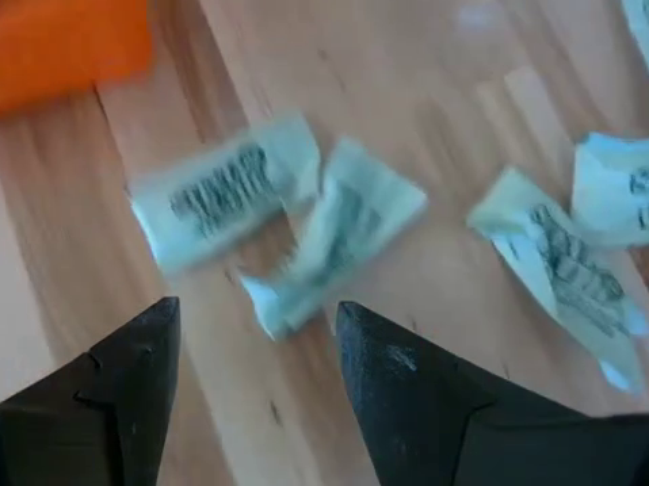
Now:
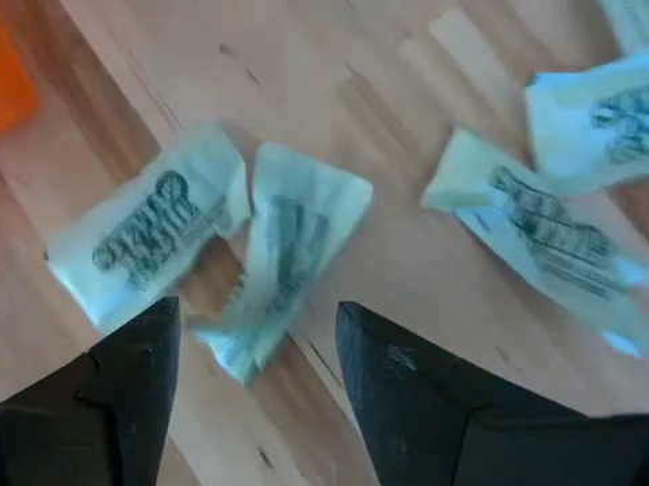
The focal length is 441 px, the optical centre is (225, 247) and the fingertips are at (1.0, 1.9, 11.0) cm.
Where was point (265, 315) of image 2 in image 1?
[307, 285]
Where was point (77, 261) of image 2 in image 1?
[155, 202]
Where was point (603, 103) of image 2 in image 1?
[644, 172]
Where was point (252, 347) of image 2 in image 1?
[289, 312]
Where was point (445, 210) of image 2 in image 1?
[482, 231]
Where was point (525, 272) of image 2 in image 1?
[542, 300]
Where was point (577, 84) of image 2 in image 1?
[622, 153]
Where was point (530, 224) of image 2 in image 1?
[556, 259]
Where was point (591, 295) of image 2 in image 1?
[597, 331]
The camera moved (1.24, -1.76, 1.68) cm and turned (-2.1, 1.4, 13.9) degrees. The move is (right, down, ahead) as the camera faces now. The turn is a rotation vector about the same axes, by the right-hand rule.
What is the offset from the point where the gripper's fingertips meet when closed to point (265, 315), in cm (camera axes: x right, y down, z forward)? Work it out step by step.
Same point in image 1: (307, 285)
Lens distortion: small
Without the rotation = (307, 285) rotated by (2.1, -1.4, -13.9) degrees = (301, 249)
Shift in y = 249 - 315 = -66 px
Pixels from centre = 249 - 247 = 2 px
Depth = (focal length × move down - pixels from centre × move ahead) / shift = (441 × (-1.76) - 2 × 1.68) / (-66) = (-776.16 - 3.36) / (-66) = -779.52 / (-66) = 11.8 cm
Right of the camera = (x - centre x) × depth / focal length = (265 - 225) × 11.8 / 441 = 1.1 cm
Down from the camera = (y - centre y) × depth / focal length = (315 - 247) × 11.8 / 441 = 1.8 cm
From the fingertips = (right, down, depth) - fingertips = (1.1, 1.8, 11.8) - (1.0, 1.9, 11.0) = (0.1, -0.1, 0.8) cm
Between the fingers? maybe
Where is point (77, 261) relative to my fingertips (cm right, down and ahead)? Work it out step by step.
Same point in image 1: (155, 202)
Lens distortion: small
Without the rotation = (155, 202) rotated by (2.1, -1.4, -13.9) degrees = (133, 205)
Shift in x = 133 - 77 = 56 px
Pixels from centre = 133 - 225 = -92 px
Depth = (focal length × move right - pixels from centre × move ahead) / shift = (441 × 1.24 - (-92) × 1.68) / 56 = (546.84 - (-154.56)) / 56 = 701.4 / 56 = 12.5 cm
Right of the camera = (x - centre x) × depth / focal length = (77 - 225) × 12.5 / 441 = -4.2 cm
Down from the camera = (y - centre y) × depth / focal length = (261 - 247) × 12.5 / 441 = 0.4 cm
From the fingertips = (right, down, depth) - fingertips = (-4.2, 0.4, 12.5) - (1.0, 1.9, 11.0) = (-5.2, -1.5, 1.5) cm
Between the fingers? no
